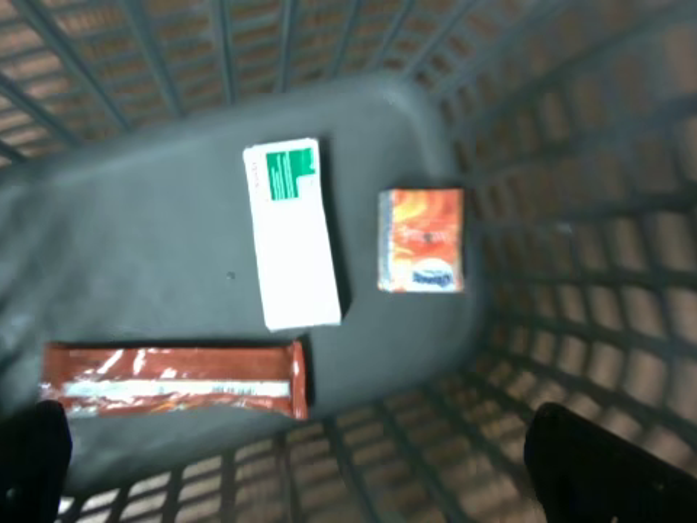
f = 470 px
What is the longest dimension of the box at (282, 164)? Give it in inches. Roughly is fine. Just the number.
5
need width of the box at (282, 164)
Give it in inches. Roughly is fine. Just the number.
2
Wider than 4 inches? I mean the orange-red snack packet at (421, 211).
no
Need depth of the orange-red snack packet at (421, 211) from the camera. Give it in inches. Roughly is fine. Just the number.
13
